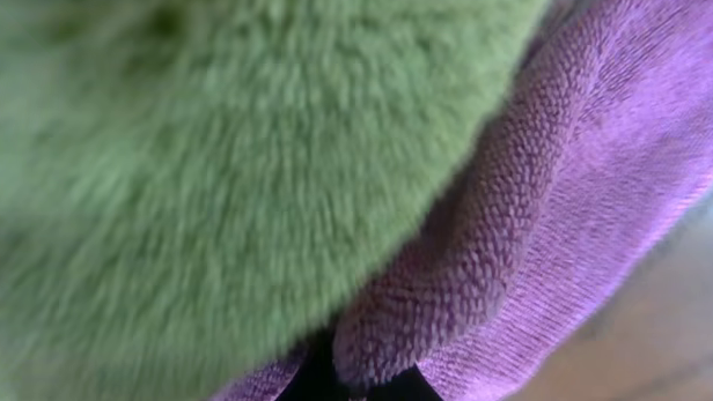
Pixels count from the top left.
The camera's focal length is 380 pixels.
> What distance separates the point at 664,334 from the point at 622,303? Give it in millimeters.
about 27 millimeters
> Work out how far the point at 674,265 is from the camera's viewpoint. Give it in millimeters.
about 147 millimeters
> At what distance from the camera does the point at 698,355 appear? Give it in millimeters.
about 160 millimeters
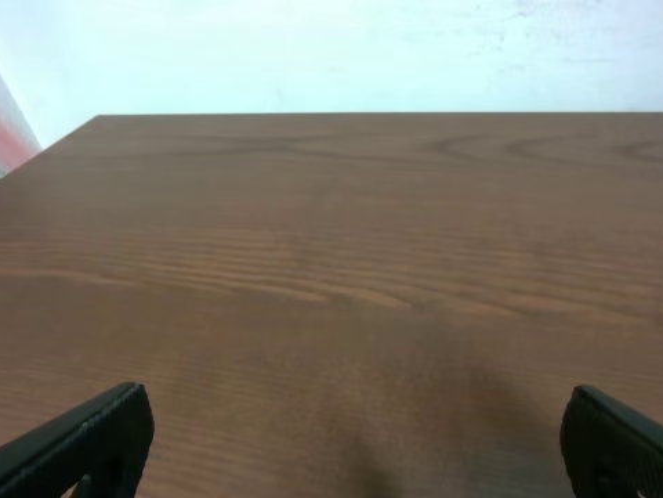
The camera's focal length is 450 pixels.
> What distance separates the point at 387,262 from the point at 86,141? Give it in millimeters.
about 499 millimeters
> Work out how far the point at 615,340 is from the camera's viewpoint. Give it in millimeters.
about 276 millimeters
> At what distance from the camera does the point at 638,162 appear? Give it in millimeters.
about 439 millimeters
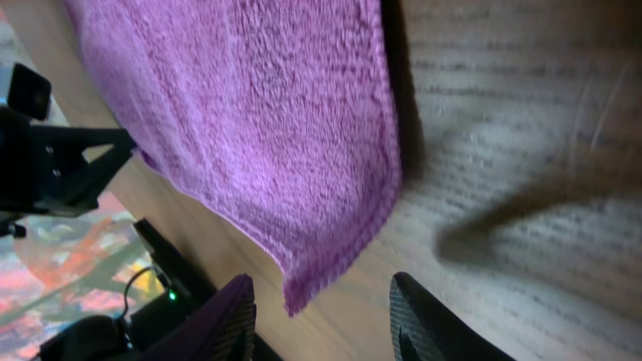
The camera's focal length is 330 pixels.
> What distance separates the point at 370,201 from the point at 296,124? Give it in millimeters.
about 37 millimeters
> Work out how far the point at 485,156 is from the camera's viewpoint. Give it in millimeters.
about 71 millimeters
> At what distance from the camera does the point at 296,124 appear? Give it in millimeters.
about 112 millimeters
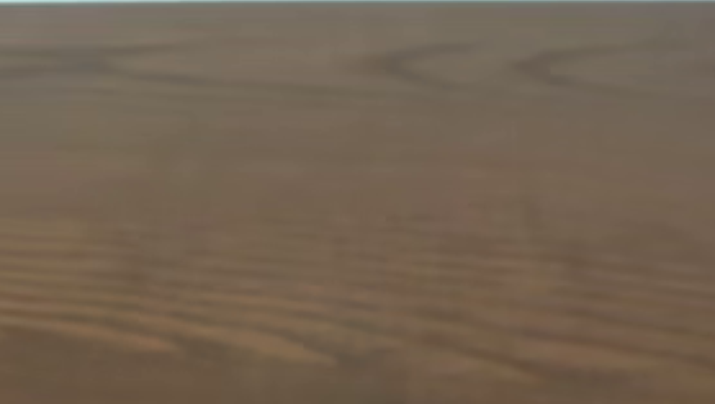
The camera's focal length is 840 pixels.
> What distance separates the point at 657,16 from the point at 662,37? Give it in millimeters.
about 29 millimeters
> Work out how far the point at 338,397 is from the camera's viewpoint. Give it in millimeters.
about 308 millimeters
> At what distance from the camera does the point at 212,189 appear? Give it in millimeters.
about 418 millimeters
